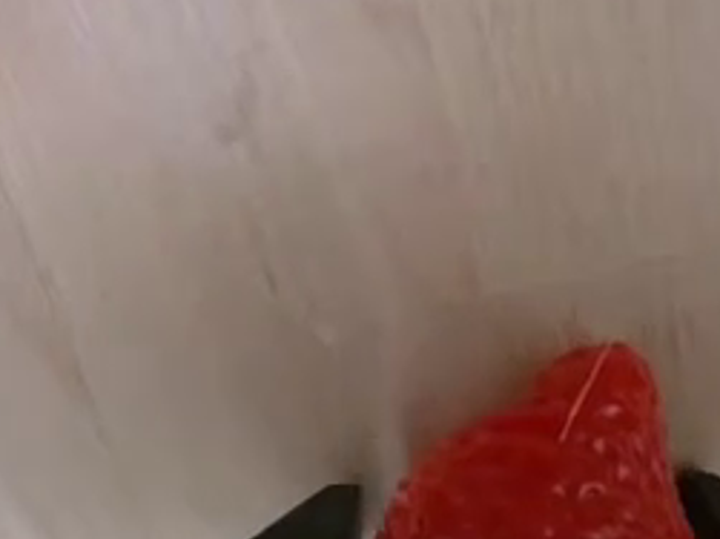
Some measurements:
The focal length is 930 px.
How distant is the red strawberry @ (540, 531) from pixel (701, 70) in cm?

~4.3 cm

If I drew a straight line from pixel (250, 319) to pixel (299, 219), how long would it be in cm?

~1.1 cm

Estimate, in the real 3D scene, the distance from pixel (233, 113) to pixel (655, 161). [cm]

~3.9 cm

